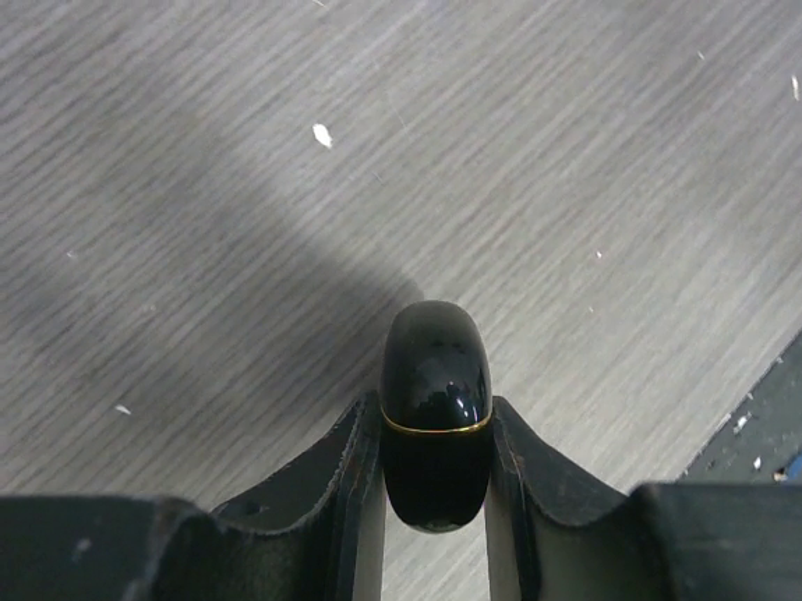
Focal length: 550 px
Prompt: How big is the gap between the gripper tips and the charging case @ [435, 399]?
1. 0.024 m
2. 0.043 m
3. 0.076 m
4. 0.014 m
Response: 2

